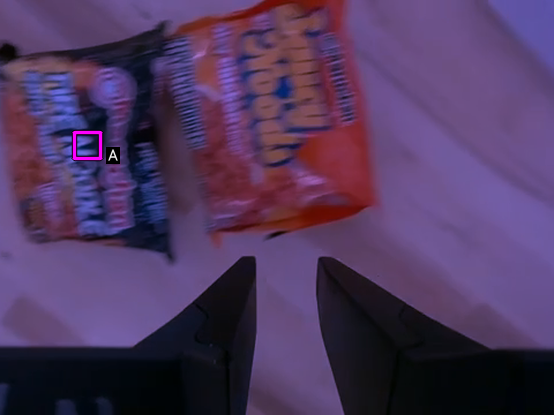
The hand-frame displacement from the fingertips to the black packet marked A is 11.1 centimetres to the left, 1.3 centimetres up and 12.9 centimetres forward.
